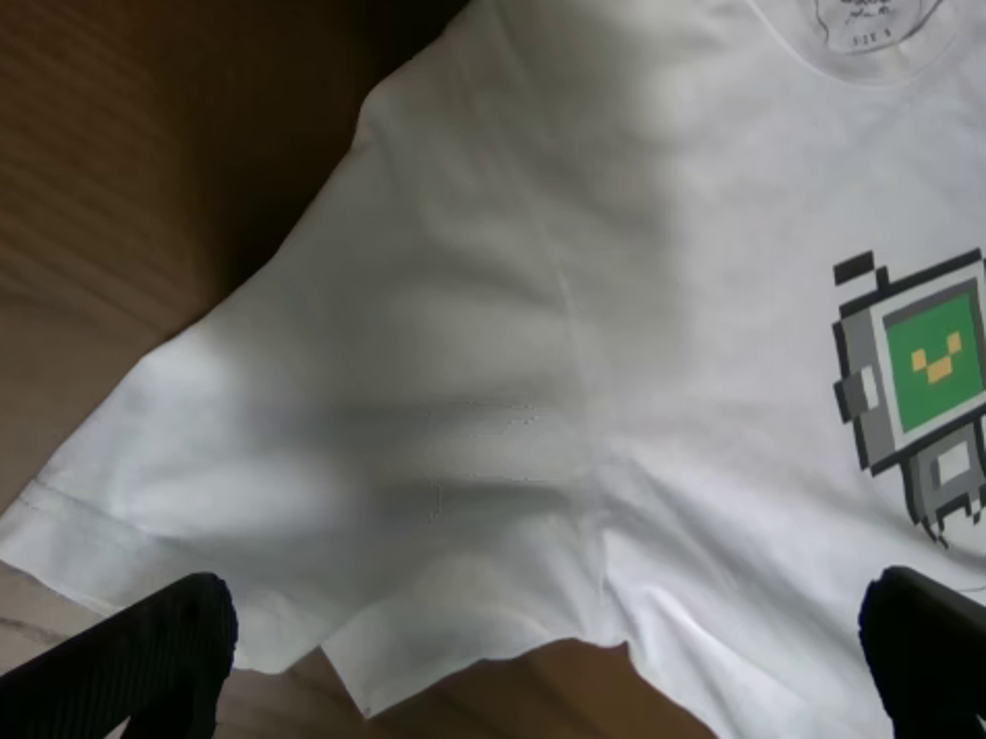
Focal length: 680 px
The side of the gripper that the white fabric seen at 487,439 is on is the left.
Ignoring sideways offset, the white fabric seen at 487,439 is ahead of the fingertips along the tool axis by 13.3 cm.
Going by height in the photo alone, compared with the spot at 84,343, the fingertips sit lower.
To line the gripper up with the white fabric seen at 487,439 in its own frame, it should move 2.2 cm left and 5.6 cm down.
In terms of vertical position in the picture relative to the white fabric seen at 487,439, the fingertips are further down.
